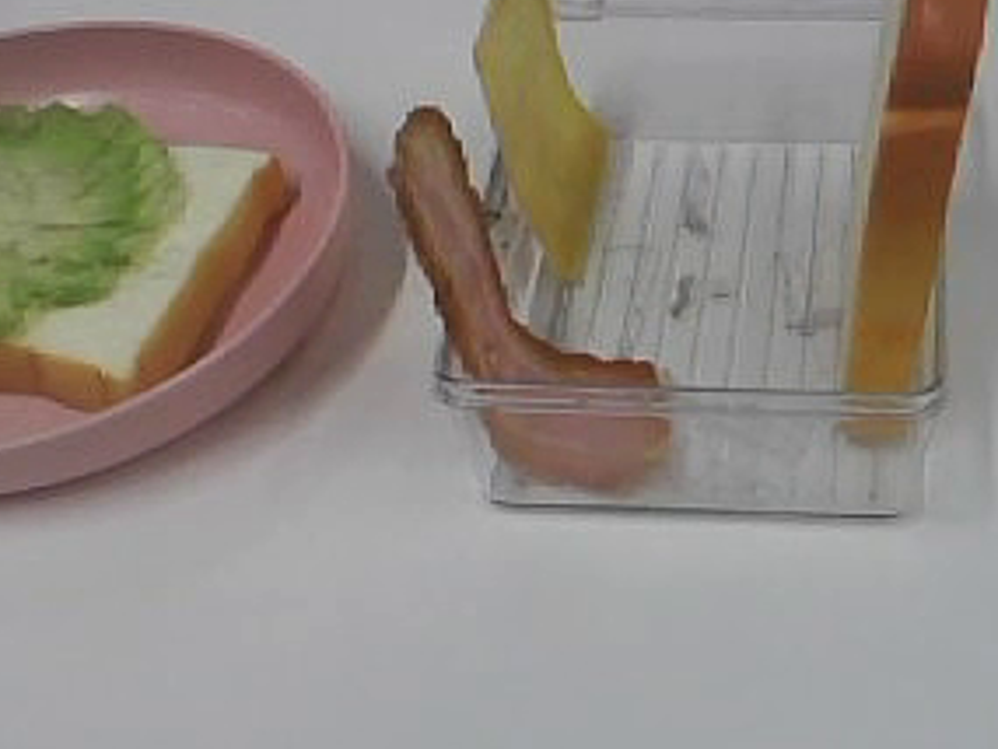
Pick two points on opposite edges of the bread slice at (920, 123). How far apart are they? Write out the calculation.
Actual size ≈ 2.1 cm
Edges: (874, 115), (960, 131)
Apparent size = sqrt((960 - 874)^2 + (131 - 115)^2) = 87 px
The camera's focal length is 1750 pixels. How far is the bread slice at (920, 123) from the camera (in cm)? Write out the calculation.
Depth = focal length * actual size / apparent size = 1750 * 2.1 / 87 = 42.2 cm
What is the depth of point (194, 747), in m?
0.44
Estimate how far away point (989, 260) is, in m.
0.55
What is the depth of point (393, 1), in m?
0.66
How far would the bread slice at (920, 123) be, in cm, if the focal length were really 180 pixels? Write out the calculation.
Depth = focal length * actual size / apparent size = 180 * 2.1 / 87 = 4.3 cm
